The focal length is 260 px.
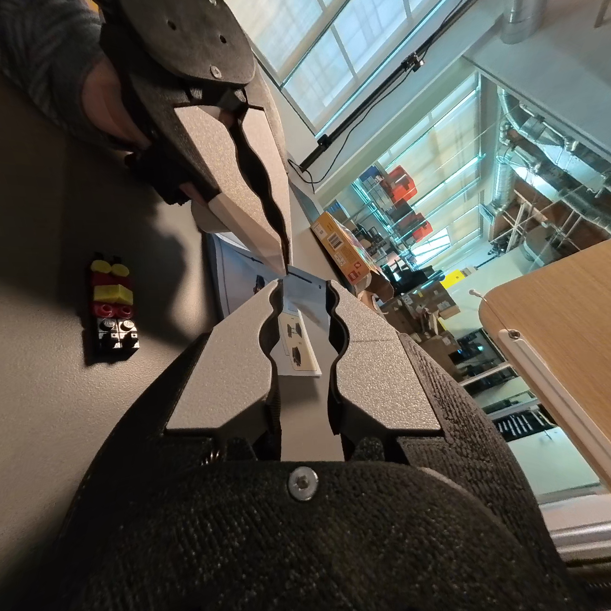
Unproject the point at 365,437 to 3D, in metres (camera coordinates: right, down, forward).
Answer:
(0.016, 0.035, 0.068)

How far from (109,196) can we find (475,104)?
17.539ft

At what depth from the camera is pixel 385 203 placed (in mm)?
3613

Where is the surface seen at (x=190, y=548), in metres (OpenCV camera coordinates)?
(-0.019, 0.040, 0.042)

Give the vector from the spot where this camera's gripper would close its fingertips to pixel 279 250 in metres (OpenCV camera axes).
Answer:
(-0.016, -0.021, 0.010)

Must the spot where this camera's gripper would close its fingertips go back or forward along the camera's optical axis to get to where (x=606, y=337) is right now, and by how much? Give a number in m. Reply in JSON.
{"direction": "forward", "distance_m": 0.149}

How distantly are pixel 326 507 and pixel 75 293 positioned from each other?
0.140m

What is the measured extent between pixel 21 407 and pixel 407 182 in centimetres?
458.2

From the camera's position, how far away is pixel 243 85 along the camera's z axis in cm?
14.9

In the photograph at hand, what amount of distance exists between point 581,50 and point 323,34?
2204 millimetres

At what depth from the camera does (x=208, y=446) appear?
6.1 cm

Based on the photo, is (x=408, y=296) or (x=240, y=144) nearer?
(x=240, y=144)

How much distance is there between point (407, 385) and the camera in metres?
0.075

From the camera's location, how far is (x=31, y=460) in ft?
0.273

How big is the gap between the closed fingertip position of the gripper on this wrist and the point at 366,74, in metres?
3.894

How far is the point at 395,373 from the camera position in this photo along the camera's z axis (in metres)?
0.079

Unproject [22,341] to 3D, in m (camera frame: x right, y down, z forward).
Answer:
(-0.107, 0.014, 0.097)

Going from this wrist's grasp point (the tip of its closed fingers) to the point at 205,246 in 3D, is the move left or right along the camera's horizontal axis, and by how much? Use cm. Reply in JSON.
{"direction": "left", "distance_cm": 8.5}

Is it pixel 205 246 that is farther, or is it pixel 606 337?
pixel 606 337

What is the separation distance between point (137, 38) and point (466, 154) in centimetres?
608.5

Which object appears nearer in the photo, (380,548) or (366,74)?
(380,548)

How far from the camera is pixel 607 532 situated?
2.722m

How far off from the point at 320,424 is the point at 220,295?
0.128 m

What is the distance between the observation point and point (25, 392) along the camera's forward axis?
0.297 ft

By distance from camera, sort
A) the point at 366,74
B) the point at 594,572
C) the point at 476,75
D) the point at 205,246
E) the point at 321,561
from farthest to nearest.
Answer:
the point at 476,75 → the point at 366,74 → the point at 594,572 → the point at 205,246 → the point at 321,561

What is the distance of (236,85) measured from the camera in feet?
0.476

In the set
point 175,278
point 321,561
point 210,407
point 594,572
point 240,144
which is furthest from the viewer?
point 594,572
